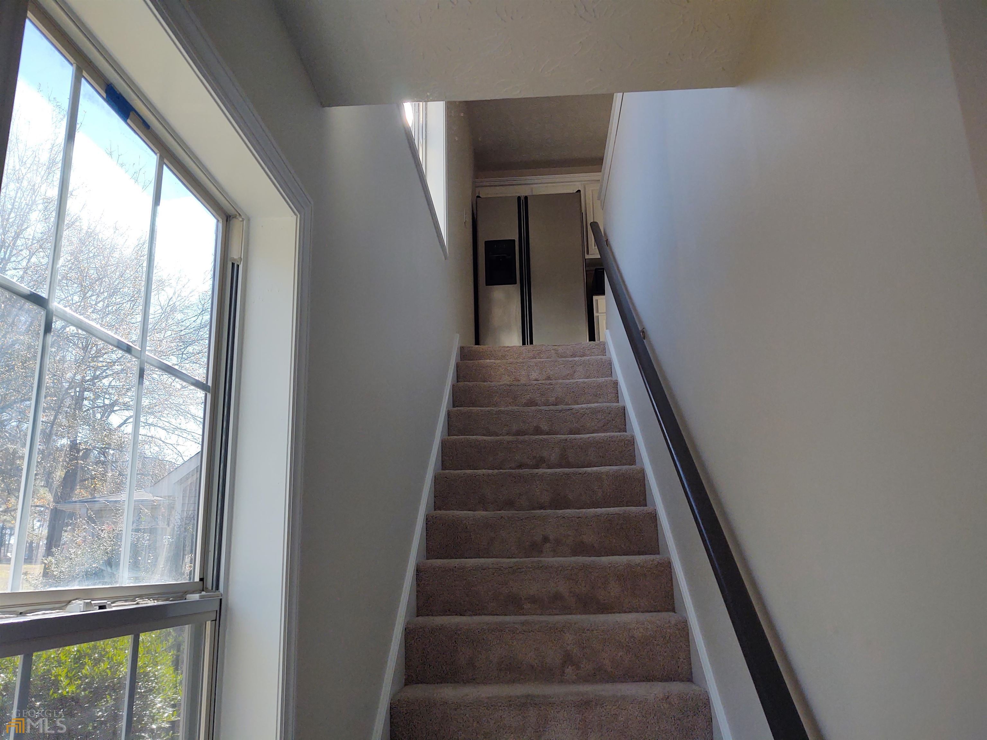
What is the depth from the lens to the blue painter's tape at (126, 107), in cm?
118.8
